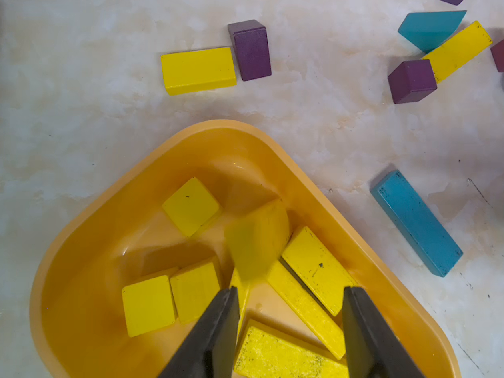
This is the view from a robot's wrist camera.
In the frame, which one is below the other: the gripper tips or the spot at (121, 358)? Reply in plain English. In the frame, the spot at (121, 358) is below the gripper tips.
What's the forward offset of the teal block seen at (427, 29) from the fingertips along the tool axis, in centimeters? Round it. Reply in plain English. The forward distance from the fingertips along the gripper's axis to the teal block seen at (427, 29) is 24 centimeters.
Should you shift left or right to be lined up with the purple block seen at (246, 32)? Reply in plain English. The purple block seen at (246, 32) lies to the gripper's left.
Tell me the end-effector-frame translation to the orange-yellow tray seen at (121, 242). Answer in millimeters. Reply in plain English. In the tool frame, the offset from the fingertips to the orange-yellow tray seen at (121, 242) is 124 millimeters to the left, 57 millimeters down and 87 millimeters forward.
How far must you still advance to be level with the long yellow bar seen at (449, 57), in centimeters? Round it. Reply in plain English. Depth-wise, along the approach, the long yellow bar seen at (449, 57) lies in front of the fingers by 23 centimeters.
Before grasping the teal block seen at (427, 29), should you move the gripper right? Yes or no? Yes.
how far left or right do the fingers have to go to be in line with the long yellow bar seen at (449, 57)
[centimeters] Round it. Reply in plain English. The lateral move that lines the hand up with the long yellow bar seen at (449, 57) is 17 centimeters to the right.
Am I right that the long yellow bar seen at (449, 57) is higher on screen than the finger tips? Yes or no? Yes.
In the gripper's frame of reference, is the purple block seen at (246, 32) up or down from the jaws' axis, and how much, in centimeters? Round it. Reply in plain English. The TCP, moving up or down in gripper coordinates to center on the purple block seen at (246, 32), needs to go 7 centimeters up.
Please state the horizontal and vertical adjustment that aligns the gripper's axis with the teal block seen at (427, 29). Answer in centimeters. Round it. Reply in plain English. In gripper coordinates, pointing the fingers straight at the teal block seen at (427, 29) calls for a shift of 14 centimeters to the right and 7 centimeters up.
